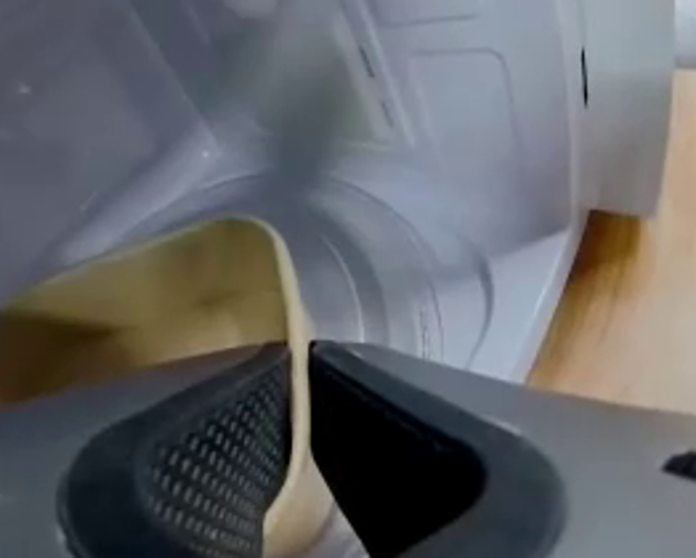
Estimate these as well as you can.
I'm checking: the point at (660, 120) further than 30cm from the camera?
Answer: no
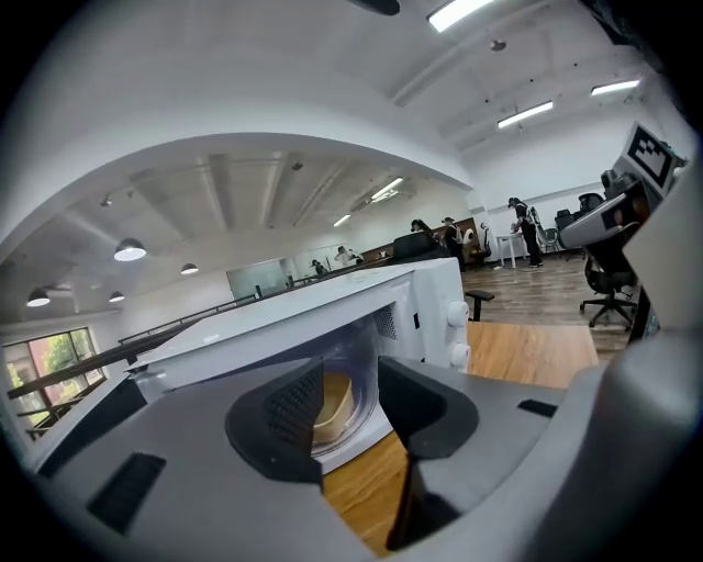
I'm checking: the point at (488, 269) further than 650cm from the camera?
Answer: no
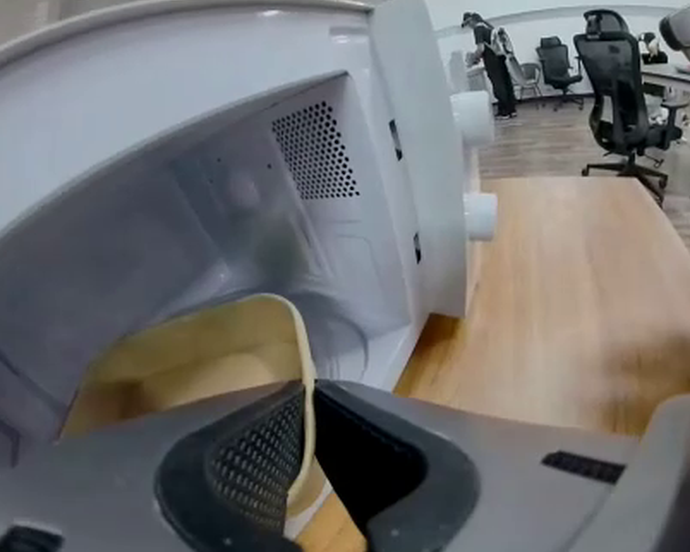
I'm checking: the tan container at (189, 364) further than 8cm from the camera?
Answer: yes
